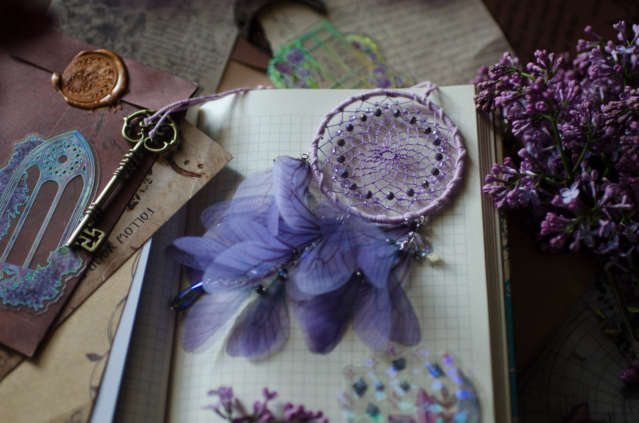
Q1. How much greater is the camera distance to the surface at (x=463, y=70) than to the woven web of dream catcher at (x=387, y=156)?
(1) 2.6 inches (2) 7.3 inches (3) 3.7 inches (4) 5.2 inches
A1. 1

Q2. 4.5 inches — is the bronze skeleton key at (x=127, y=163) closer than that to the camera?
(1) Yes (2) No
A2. 2

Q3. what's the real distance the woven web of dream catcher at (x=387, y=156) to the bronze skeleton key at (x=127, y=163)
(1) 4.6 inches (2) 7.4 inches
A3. 1

